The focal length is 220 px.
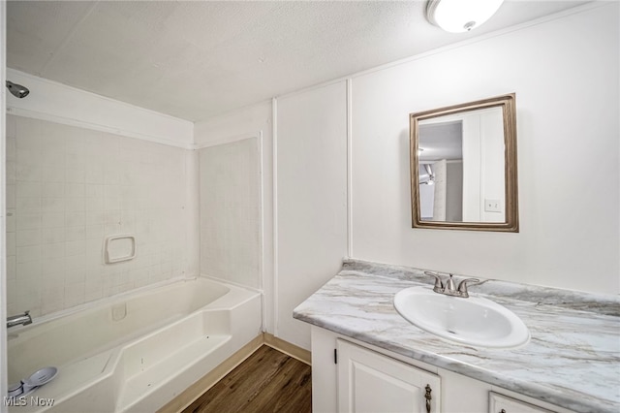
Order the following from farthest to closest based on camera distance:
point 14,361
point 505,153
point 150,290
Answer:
point 150,290
point 14,361
point 505,153

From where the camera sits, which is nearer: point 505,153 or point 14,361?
point 505,153

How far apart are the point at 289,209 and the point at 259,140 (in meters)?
0.74

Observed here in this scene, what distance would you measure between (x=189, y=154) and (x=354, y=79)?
1986 mm

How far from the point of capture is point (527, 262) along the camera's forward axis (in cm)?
112

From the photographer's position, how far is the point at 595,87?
100 centimetres

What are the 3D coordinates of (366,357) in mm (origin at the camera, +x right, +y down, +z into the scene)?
(237, 631, 910)

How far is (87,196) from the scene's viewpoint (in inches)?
71.2

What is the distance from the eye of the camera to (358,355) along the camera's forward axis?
3.04ft

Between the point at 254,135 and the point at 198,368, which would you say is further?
the point at 254,135

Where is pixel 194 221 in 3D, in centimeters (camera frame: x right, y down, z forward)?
(-136, 18, 255)

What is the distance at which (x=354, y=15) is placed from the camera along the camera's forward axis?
109 cm

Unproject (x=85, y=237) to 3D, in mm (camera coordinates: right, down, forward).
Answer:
(-1856, 253, 1798)

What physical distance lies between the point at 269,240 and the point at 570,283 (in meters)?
1.90

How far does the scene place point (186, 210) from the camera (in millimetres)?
2504

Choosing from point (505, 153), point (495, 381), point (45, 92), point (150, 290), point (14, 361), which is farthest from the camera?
point (150, 290)

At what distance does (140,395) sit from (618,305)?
7.97 feet

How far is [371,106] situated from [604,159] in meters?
1.16

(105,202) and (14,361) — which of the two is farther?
(105,202)

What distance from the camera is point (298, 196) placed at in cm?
184

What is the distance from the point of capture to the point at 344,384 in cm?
97

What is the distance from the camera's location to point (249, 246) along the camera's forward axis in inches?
83.9

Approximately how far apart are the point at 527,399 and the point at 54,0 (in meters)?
2.37
